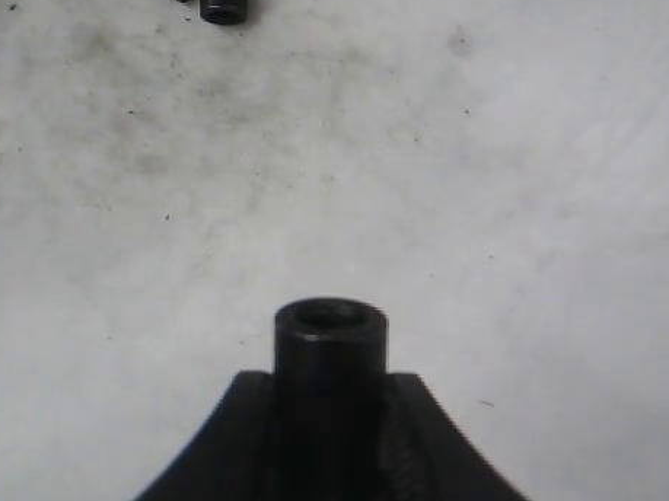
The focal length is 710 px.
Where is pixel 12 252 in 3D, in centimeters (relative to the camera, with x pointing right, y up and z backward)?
(-12.9, -0.1, -28.8)

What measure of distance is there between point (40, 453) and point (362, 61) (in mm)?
195

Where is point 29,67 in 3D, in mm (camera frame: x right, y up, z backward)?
(-125, 75, -293)

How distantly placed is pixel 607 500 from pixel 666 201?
0.337 ft

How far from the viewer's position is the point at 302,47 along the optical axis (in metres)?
0.274

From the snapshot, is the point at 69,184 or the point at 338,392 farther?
the point at 69,184

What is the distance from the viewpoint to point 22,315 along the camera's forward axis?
11.25 inches

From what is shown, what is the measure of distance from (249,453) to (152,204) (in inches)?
8.04

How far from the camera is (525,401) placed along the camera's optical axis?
0.821 ft

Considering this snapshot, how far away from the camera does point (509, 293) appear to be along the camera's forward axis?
254mm

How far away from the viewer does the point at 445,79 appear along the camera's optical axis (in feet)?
0.864

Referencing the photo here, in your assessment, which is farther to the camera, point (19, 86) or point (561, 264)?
point (19, 86)

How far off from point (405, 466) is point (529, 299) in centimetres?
16.8

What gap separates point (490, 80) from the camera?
26.0 cm

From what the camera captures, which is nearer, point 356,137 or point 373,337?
point 373,337

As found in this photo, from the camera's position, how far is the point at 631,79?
0.826 feet

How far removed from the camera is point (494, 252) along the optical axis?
0.839ft
